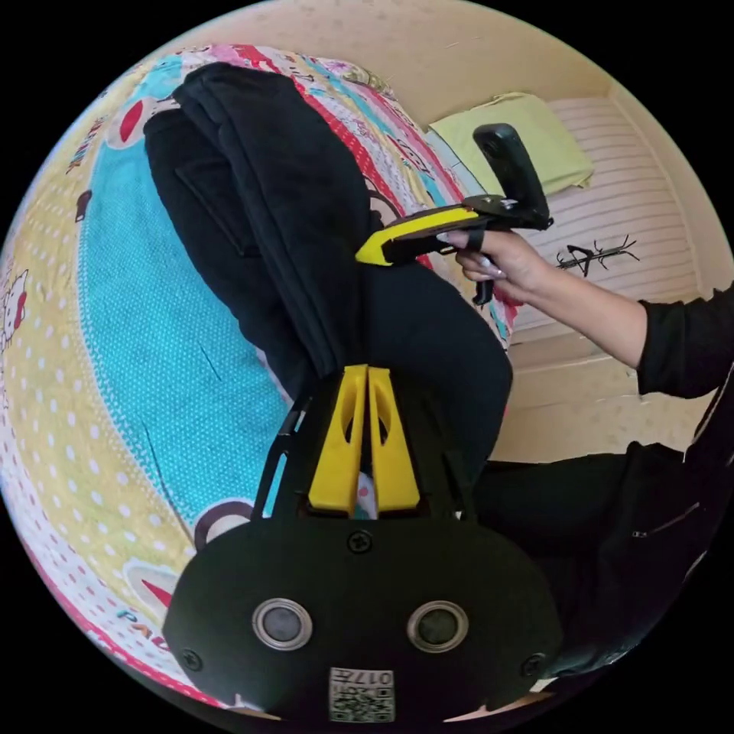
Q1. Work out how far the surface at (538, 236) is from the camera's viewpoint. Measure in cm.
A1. 107.0

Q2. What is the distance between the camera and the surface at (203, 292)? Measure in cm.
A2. 9.7

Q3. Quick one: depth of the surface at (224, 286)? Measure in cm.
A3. 9.7

